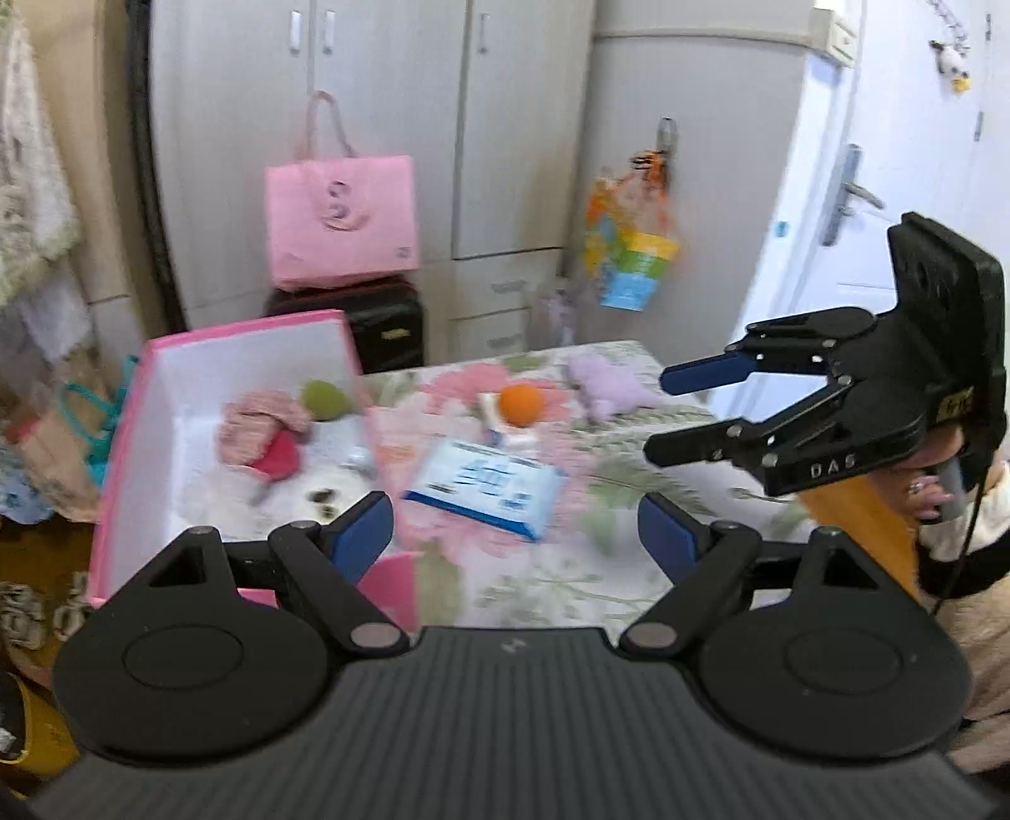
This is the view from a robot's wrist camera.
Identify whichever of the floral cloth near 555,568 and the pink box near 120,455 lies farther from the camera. Looks like the floral cloth.
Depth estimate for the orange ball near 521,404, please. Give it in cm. 45.2 cm, roughly.
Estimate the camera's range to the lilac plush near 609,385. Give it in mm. Its depth is about 514 mm.
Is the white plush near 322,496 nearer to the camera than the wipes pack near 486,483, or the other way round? The white plush is closest.
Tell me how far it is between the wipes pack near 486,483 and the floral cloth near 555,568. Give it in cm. Best guess: 9.5 cm.
